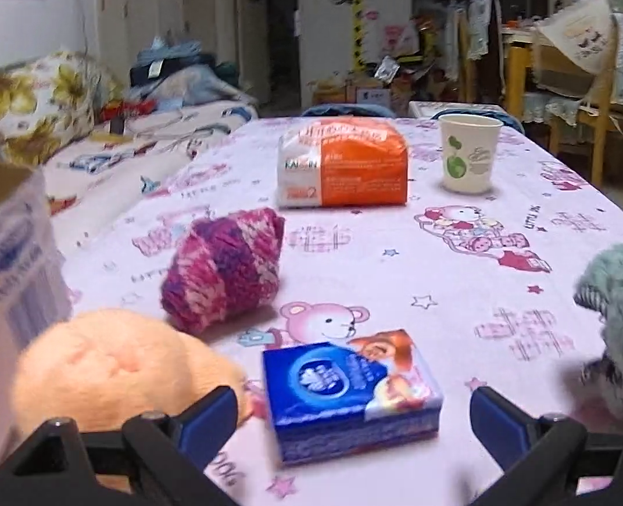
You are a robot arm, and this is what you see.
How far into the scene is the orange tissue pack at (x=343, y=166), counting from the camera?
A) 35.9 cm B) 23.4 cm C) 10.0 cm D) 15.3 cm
A
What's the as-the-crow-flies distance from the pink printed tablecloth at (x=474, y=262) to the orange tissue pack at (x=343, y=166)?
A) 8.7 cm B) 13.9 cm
B
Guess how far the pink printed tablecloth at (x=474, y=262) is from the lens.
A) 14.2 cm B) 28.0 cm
B
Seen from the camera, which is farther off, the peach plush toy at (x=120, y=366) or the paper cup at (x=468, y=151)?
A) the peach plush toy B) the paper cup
B
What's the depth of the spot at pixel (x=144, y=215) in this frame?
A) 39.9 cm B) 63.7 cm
A
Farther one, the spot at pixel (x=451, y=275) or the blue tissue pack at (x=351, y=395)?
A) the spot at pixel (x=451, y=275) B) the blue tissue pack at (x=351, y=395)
A
